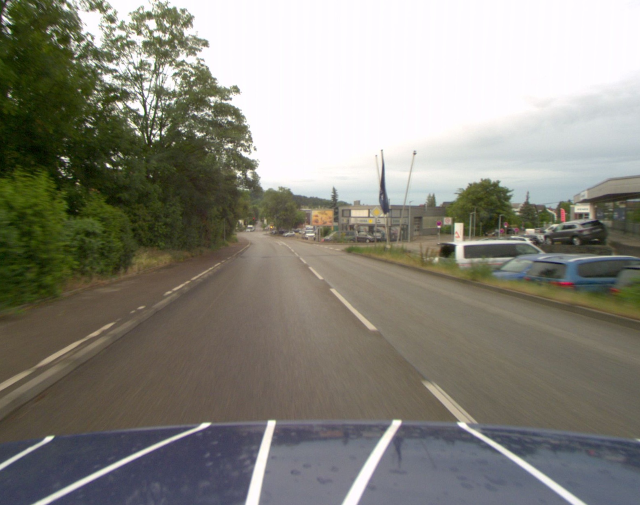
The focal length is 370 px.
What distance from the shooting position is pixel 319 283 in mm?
11170

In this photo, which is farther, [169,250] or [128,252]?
[169,250]

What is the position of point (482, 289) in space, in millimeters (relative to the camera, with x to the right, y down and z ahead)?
(4001, 900, 10043)

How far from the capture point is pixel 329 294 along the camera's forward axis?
9333 mm

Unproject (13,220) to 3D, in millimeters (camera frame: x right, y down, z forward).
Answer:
(-6057, -612, 6555)

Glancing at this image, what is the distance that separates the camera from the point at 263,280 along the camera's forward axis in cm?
1251

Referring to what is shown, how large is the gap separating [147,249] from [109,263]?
6.63m

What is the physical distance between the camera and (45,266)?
7.44 m

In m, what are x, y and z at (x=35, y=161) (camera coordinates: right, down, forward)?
(-11.71, -3.74, 13.65)

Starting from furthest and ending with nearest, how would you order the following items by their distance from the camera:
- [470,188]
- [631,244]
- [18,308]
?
[470,188] > [631,244] > [18,308]

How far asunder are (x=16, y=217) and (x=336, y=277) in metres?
8.96

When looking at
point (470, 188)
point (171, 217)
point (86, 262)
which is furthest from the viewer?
point (470, 188)

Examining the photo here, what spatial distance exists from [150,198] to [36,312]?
11.4m

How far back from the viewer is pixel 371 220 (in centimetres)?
6600

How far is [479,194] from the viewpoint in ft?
273

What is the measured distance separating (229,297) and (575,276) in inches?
363

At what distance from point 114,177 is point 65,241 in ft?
22.1

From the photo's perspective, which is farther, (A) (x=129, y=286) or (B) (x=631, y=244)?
(B) (x=631, y=244)

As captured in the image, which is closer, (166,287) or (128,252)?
(166,287)

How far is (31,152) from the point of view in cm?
1352

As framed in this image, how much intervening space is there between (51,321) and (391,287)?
8.02 meters

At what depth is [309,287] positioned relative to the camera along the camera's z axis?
10444 millimetres

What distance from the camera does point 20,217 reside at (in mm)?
6588
